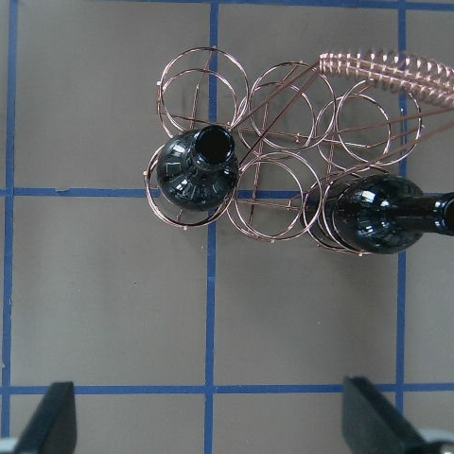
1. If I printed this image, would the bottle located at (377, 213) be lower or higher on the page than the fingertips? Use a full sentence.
The bottle located at (377, 213) is higher in the image.
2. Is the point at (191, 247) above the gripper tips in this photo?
Yes.
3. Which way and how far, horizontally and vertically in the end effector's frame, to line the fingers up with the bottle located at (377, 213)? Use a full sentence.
The sideways and vertical offset from the gripper's axis to the bottle located at (377, 213) is 15.8 centimeters to the right and 5.1 centimeters up.
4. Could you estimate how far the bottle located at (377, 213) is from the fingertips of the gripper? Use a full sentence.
Measured from the fingertips, the bottle located at (377, 213) is 26.7 centimeters away.
